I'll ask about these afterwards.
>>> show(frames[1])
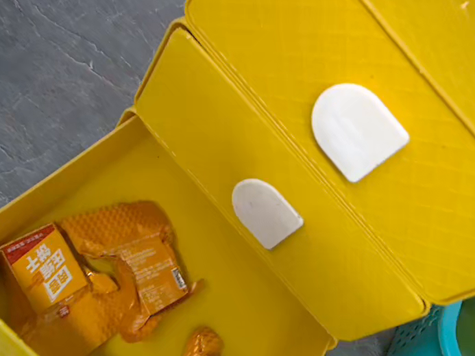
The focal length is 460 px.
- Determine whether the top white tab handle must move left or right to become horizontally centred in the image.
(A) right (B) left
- (B)
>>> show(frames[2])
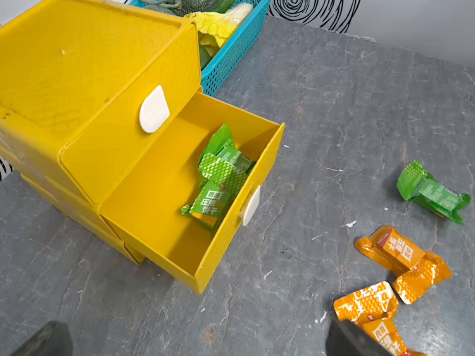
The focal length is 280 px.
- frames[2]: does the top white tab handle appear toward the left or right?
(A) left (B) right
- (A)
